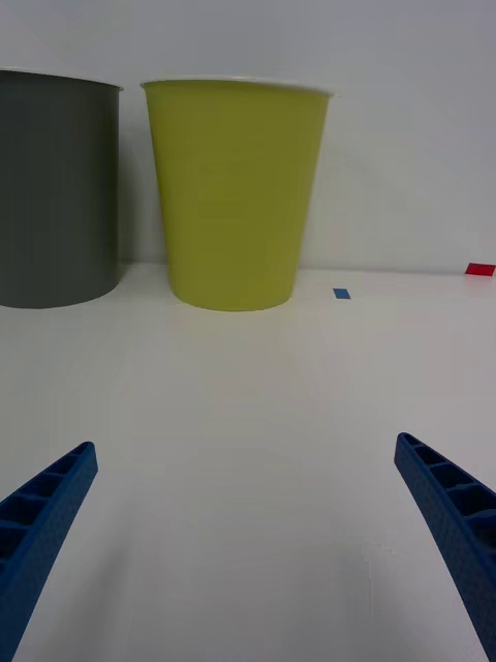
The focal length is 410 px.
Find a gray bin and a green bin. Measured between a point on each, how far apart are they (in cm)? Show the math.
Gray bin: pixel (57, 190), depth ≈ 40.2 cm
Green bin: pixel (235, 197), depth ≈ 40.5 cm
Offset in the image plane ≈ 17.8 cm
Depth offset = 40.5 − 40.2 = 0.3 cm
Straight-line distance = √(offset in the image plane² + depth offset²) = √(17.8² + 0.3²) = 17.8 cm
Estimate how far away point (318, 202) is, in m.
0.58
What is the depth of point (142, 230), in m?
0.60
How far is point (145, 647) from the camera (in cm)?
16.1
